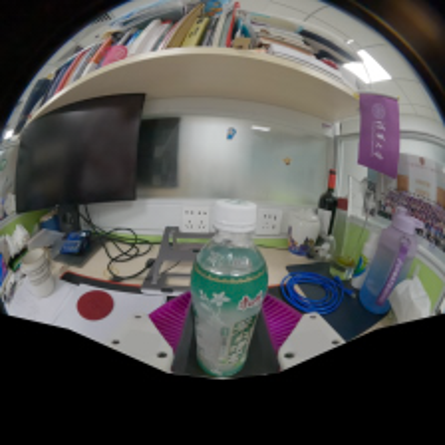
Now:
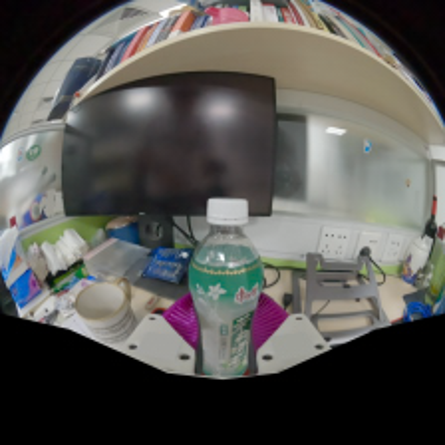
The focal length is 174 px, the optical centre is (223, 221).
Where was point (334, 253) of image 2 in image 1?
[197, 227]
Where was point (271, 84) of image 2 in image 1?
[141, 98]
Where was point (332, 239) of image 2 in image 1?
[193, 215]
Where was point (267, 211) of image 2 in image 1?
[132, 196]
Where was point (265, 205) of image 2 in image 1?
[130, 192]
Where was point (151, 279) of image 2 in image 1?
[65, 254]
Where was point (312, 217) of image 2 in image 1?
[174, 199]
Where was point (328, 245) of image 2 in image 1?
[191, 221]
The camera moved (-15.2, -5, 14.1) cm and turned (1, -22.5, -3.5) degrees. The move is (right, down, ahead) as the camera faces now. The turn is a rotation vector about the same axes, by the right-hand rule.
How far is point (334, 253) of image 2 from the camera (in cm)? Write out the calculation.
Match in image 1: (197, 227)
Lens distortion: too large to triangulate
Depth by eye: about 36.7 cm
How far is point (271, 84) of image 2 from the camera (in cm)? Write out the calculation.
Match in image 1: (141, 98)
Lens distortion: too large to triangulate
Depth by eye: about 26.9 cm
